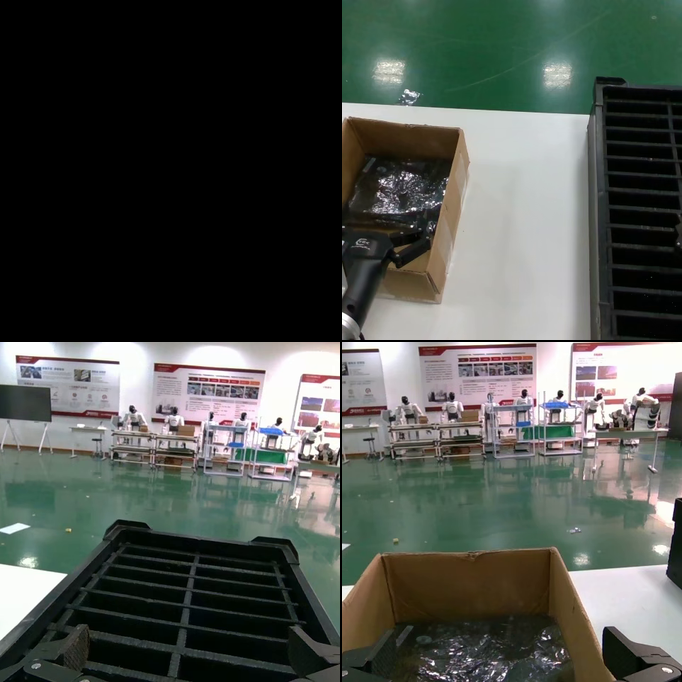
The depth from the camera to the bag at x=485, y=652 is 0.39 m.
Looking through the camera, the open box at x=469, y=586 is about 0.41 m away.
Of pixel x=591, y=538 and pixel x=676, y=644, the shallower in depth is pixel x=676, y=644.
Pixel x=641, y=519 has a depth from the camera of 2.95 m.
